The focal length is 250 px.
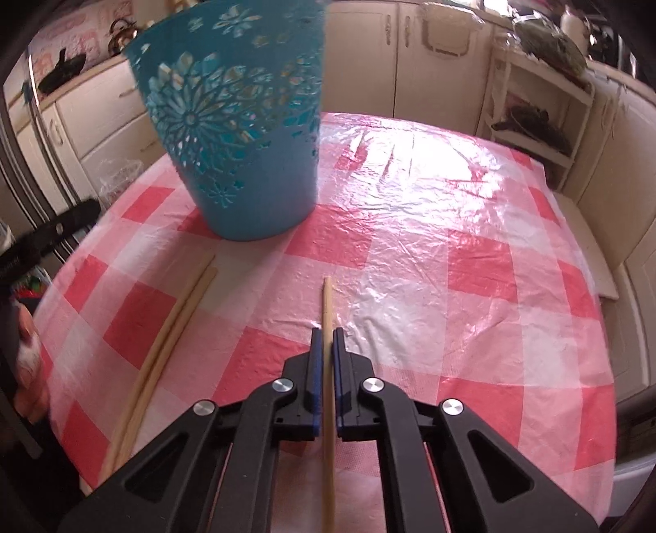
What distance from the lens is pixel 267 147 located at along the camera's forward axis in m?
0.123

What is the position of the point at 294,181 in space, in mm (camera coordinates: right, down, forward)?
(-21, -60, 155)

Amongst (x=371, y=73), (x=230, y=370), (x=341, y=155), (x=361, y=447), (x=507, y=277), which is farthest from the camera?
(x=371, y=73)

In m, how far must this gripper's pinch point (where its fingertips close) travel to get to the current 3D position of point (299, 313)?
0.026

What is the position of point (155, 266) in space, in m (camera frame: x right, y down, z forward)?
(-0.138, -0.007, 0.167)

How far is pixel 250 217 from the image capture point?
0.522 feet

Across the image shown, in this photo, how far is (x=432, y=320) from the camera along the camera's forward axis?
0.437 ft

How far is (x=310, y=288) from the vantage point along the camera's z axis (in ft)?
0.498

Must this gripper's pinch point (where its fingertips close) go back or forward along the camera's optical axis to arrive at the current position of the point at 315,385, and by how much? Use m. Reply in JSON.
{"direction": "back", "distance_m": 0.051}

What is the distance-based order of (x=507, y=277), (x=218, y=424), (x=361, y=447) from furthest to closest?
(x=507, y=277) → (x=361, y=447) → (x=218, y=424)

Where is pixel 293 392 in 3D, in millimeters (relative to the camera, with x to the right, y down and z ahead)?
(-11, 38, 75)

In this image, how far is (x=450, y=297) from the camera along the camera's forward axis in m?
0.141

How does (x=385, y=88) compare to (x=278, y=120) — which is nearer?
(x=278, y=120)

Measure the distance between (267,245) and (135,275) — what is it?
11.7 centimetres

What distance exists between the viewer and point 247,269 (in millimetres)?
162

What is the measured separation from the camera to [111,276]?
16.2 cm

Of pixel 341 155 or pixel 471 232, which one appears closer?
pixel 471 232

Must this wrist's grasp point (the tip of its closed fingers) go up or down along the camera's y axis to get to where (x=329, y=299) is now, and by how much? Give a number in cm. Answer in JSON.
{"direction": "up", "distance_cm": 2.2}

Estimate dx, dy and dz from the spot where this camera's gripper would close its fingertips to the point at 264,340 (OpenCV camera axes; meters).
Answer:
(-0.036, 0.000, 0.003)

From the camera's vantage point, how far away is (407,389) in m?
0.111

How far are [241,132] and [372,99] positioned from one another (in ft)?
3.469

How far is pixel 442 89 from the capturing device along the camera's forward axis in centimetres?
72.6

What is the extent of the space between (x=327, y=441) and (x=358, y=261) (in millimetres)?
109

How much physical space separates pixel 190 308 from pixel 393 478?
0.483ft

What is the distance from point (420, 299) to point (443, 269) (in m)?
0.030

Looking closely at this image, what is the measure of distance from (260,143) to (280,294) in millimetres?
88

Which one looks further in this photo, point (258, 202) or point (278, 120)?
point (258, 202)
